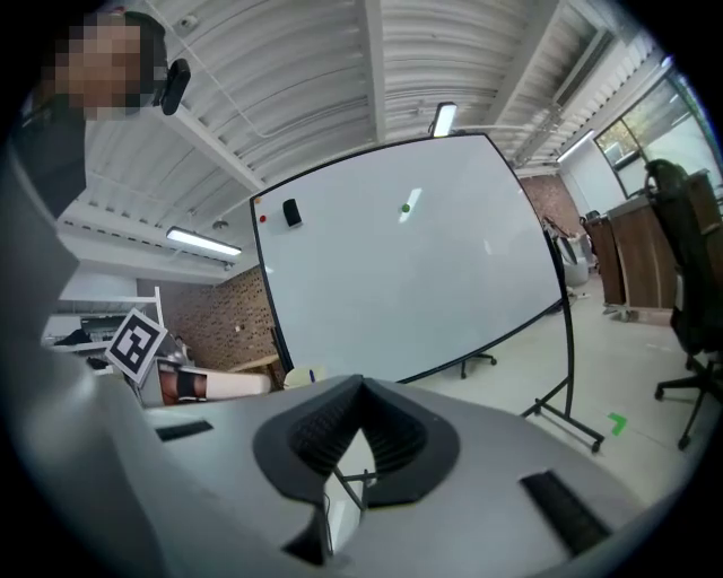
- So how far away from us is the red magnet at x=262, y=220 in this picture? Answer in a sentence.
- The red magnet at x=262, y=220 lies at roughly 25 in from the camera.
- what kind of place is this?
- An indoor office or workshop space
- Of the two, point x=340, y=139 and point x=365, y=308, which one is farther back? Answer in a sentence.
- Of point x=340, y=139 and point x=365, y=308, the one with the larger depth is point x=340, y=139.
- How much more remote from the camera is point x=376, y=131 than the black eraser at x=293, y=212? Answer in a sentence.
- Point x=376, y=131 is farther from the camera than the black eraser at x=293, y=212 by 33 in.
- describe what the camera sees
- A wide fisheye view past a grey and black gripper toward a wheeled whiteboard with a few small coloured dots and a black block on it, with a person at the upper left and an office chair on the right.
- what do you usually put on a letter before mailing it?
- A postage stamp
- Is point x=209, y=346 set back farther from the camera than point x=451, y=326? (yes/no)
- yes
